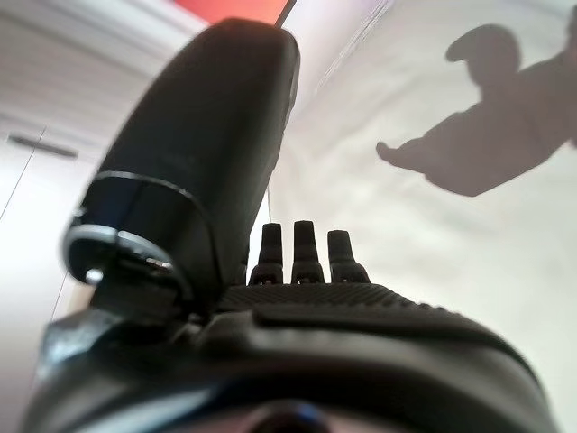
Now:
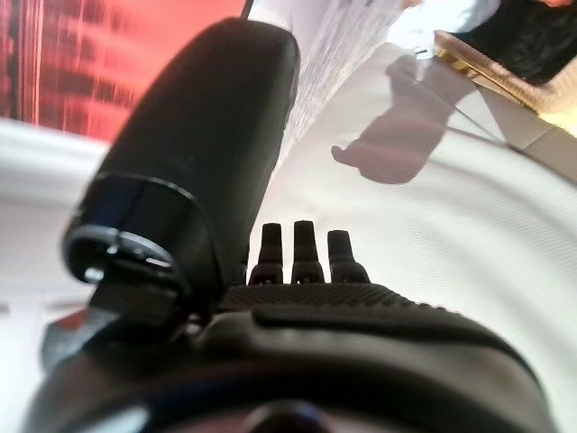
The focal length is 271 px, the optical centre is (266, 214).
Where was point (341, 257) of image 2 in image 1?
on the gripper
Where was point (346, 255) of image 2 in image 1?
on the gripper
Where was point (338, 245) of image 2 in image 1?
on the gripper
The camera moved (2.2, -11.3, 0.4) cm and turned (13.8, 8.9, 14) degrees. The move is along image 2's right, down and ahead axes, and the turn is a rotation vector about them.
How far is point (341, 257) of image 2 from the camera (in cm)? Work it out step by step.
Match in image 1: it moves with the camera, so can't triangulate
Depth by eye ~ 13.9 cm
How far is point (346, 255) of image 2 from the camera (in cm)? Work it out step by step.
Match in image 1: it moves with the camera, so can't triangulate
Depth by eye ~ 14.0 cm
